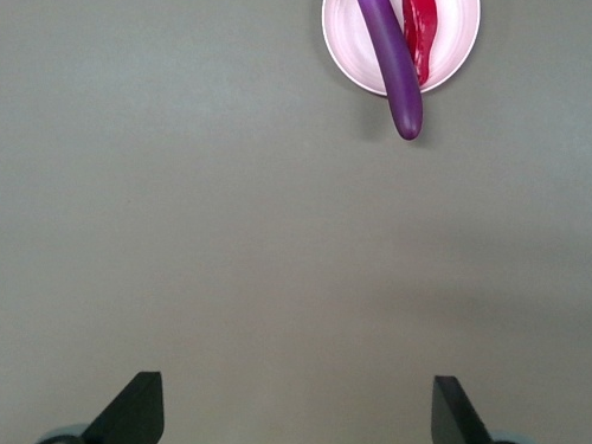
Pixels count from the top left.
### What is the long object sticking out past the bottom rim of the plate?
It is a long purple eggplant.

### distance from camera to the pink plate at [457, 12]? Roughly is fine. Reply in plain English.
It's about 0.57 m away.

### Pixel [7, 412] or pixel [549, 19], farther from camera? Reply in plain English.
Pixel [7, 412] is farther.

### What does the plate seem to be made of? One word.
Plastic

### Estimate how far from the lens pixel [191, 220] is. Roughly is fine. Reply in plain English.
0.67 m.

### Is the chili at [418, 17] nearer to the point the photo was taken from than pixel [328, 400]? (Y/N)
Y

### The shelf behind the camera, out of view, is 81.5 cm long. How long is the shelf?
The shelf is 81.5 cm long.

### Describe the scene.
A pale pink plate holding a long purple eggplant and a red chili pepper sits at the top of a plain grey surface. Two dark gripper fingers show at the bottom edge, and the rest of the surface is empty.

